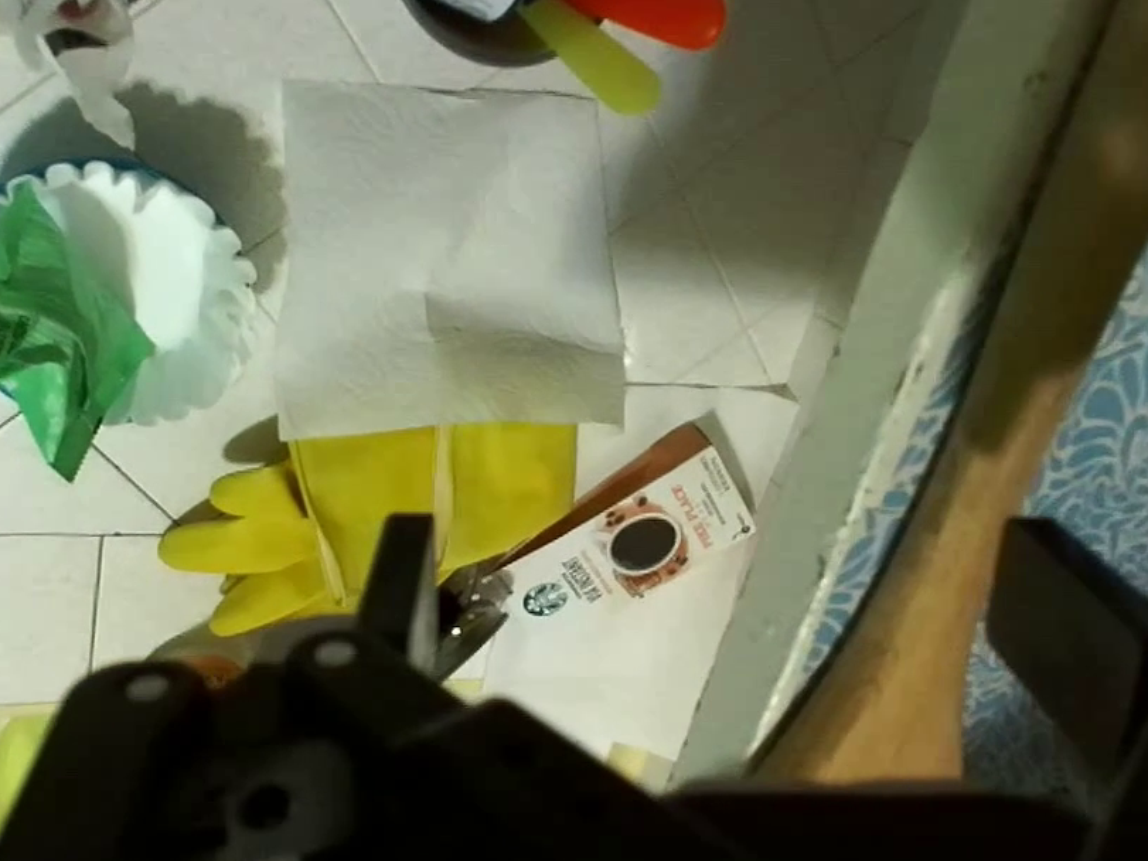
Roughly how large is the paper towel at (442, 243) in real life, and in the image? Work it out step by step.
True size ≈ 15.9 cm
Endpoints: (435, 93), (452, 423)
Size in the image = sqrt((452 - 435)^2 + (423 - 93)^2) = 330 px
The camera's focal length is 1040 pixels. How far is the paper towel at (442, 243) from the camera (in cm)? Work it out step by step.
Depth = focal length * true size / size in the image = 1040 * 15.9 / 330 = 50.1 cm
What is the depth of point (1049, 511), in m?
0.218
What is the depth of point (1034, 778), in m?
0.264
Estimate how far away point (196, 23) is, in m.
0.445
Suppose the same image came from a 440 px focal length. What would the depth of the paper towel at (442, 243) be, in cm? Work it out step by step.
Depth = focal length * true size / size in the image = 440 * 15.9 / 330 = 21.2 cm
